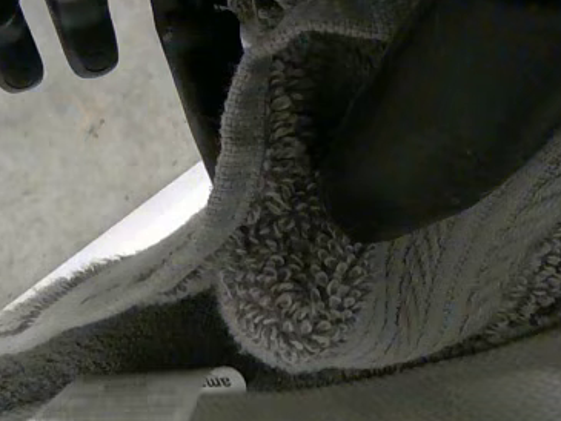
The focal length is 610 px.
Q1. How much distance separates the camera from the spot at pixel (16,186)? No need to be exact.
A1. It's about 64 cm away.

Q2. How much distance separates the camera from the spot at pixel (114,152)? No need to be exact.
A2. It's about 74 cm away.

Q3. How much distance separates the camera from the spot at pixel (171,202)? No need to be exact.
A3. It's about 71 cm away.

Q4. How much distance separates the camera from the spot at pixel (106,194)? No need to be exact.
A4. It's about 72 cm away.

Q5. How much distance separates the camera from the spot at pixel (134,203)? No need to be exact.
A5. It's about 74 cm away.

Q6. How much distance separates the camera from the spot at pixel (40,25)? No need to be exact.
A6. It's about 70 cm away.

